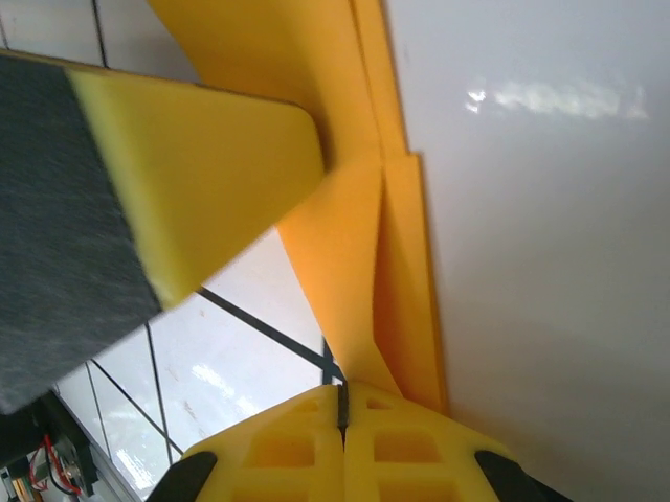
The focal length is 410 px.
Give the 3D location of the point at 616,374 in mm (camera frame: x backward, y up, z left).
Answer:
(-61, -18, -42)

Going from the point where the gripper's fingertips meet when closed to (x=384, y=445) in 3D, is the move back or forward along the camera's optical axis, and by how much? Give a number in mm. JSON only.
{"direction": "back", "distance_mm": 22}

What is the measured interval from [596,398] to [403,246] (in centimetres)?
3.9

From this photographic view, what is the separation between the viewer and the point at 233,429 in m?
0.07

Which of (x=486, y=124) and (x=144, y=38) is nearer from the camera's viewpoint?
(x=486, y=124)

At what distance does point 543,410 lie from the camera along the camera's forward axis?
7.0 centimetres

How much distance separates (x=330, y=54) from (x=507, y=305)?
2.11 inches

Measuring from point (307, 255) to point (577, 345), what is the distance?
5.5 centimetres

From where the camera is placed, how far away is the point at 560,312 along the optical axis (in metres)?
0.06

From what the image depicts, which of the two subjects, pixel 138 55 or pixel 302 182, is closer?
pixel 302 182

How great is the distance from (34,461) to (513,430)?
0.47 m

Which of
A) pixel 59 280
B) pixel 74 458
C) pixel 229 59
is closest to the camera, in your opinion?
pixel 59 280

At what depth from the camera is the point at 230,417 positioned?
0.489ft

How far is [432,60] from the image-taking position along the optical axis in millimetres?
65

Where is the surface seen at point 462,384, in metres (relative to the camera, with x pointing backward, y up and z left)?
(-0.079, -0.025, -0.025)

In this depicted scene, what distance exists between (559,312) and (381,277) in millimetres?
32

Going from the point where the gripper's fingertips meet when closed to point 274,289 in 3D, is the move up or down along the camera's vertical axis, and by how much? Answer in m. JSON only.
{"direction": "up", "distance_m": 0.026}

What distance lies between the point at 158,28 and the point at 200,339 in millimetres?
98

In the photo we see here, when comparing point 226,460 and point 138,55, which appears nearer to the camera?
point 226,460

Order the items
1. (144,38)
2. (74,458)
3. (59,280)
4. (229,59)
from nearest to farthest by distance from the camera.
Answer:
(59,280), (229,59), (144,38), (74,458)

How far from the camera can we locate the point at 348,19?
7.0cm

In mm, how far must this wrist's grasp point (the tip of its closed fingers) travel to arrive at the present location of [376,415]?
20

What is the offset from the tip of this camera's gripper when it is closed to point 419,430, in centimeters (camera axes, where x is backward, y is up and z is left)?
(2.3, 0.5, -1.2)

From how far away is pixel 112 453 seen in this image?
29.2 centimetres

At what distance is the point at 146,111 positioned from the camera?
0.179ft

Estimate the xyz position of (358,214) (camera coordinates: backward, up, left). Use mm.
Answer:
(-81, 8, -5)

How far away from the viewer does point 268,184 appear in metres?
0.07
